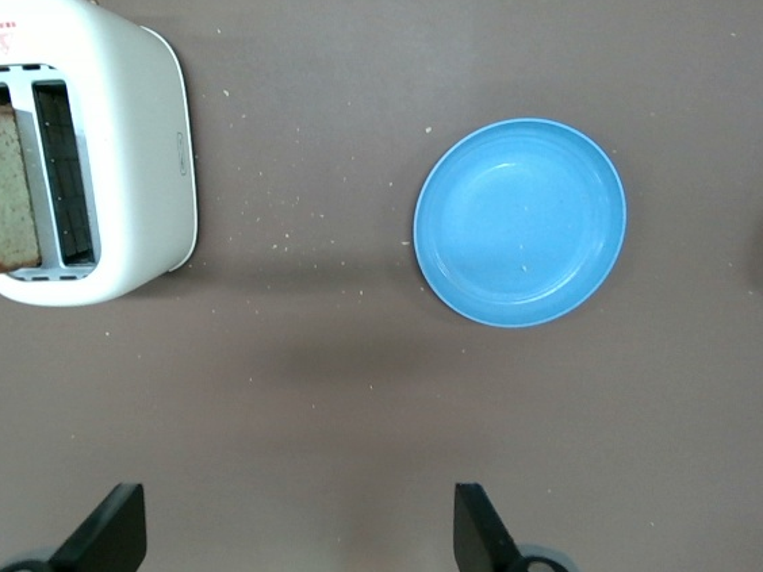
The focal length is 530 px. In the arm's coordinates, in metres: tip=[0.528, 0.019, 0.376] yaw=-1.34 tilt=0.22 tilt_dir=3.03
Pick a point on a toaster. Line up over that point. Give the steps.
Toaster: pixel (91, 80)
Going straight down, the gripper lands at: (352, 246)
Offset right in the picture ~ -0.169 m
Offset up in the picture ~ 0.148 m
Picture right, in the arm's axes = (cos(yaw), sin(yaw)) = (cos(-1.34), sin(-1.34)) = (0.229, -0.973)
Picture up, in the arm's axes = (-sin(yaw), cos(yaw)) = (0.973, 0.229)
Move = offset right * picture right + offset up * picture up = -0.169 * (0.229, -0.973) + 0.148 * (0.973, 0.229) = (0.105, 0.198) m
Goal = tip + move = (0.528, 0.019) + (0.105, 0.198) = (0.633, 0.217) m
Distance to move = sqrt(0.105**2 + 0.198**2) = 0.224 m
Lined up to begin with (within 0.02 m)? 0.224 >= 0.02, so no
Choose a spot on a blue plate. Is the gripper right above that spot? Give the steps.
Blue plate: pixel (521, 215)
Going straight down, the gripper lands at: (352, 246)
Offset right in the picture ~ 0.165 m
Offset up in the picture ~ 0.030 m
Picture right, in the arm's axes = (cos(yaw), sin(yaw)) = (cos(-1.34), sin(-1.34)) = (0.229, -0.973)
Picture up, in the arm's axes = (-sin(yaw), cos(yaw)) = (0.973, 0.229)
Move = offset right * picture right + offset up * picture up = 0.165 * (0.229, -0.973) + 0.030 * (0.973, 0.229) = (0.067, -0.154) m
Goal = tip + move = (0.528, 0.019) + (0.067, -0.154) = (0.595, -0.135) m
Distance to move = sqrt(0.067**2 + (-0.154)**2) = 0.168 m
Lined up (within 0.02 m)? 0.168 >= 0.02, so no
